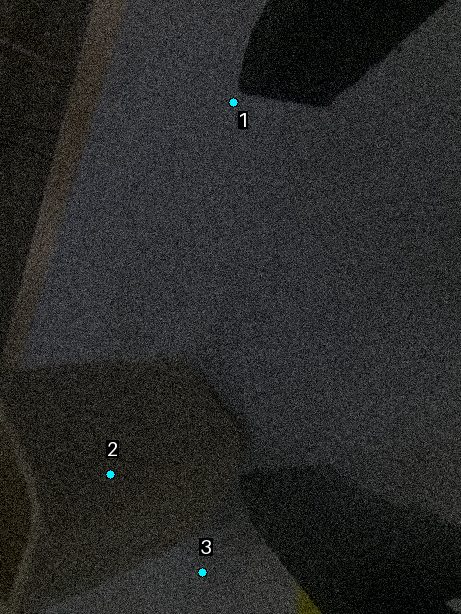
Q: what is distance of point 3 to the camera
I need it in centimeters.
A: 23.1
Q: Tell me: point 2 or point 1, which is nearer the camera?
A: point 2
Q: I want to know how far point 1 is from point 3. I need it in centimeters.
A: 25.9
